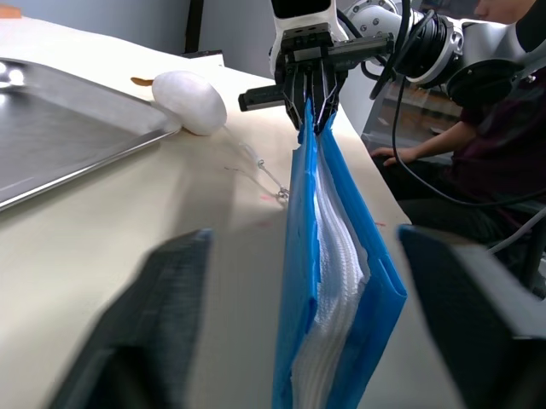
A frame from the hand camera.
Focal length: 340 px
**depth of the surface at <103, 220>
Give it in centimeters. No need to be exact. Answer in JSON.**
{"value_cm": 19}

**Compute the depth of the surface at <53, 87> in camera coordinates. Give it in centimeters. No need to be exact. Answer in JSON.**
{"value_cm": 32}

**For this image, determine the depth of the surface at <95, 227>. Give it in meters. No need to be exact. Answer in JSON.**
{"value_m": 0.18}

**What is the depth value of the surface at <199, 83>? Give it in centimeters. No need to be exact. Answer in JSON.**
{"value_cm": 32}

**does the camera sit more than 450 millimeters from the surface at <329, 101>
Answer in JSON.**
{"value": false}

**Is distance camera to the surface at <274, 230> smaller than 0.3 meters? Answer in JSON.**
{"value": true}

